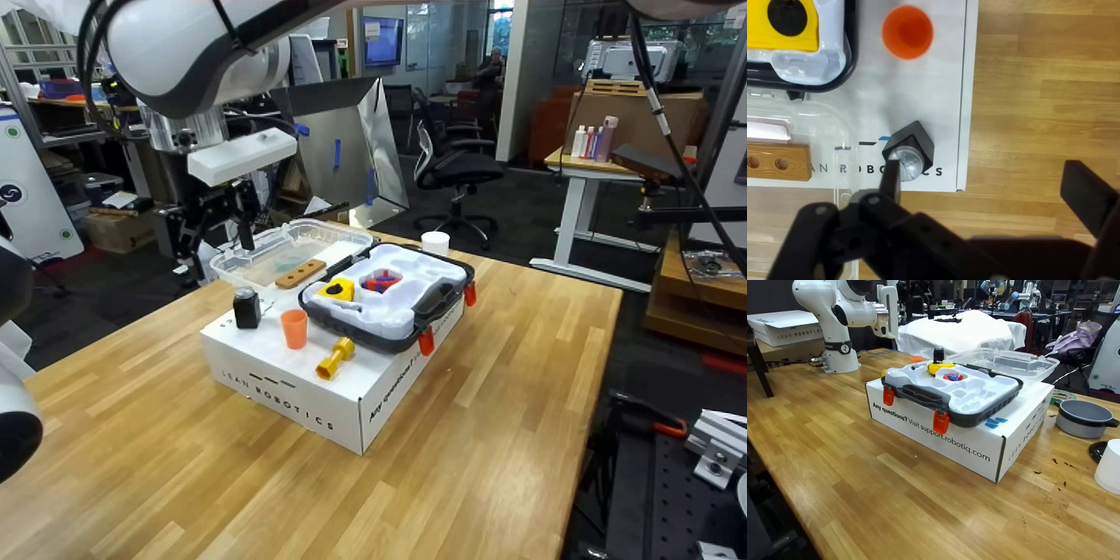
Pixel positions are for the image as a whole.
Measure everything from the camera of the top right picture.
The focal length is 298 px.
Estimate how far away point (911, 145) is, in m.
0.250
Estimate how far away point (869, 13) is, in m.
0.275
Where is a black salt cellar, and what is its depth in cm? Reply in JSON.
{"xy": [922, 138], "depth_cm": 27.6}
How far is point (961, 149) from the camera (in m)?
0.317
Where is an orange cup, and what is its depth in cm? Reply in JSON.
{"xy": [907, 32], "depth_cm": 25.9}
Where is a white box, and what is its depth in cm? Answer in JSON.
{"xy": [906, 92], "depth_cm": 29.6}
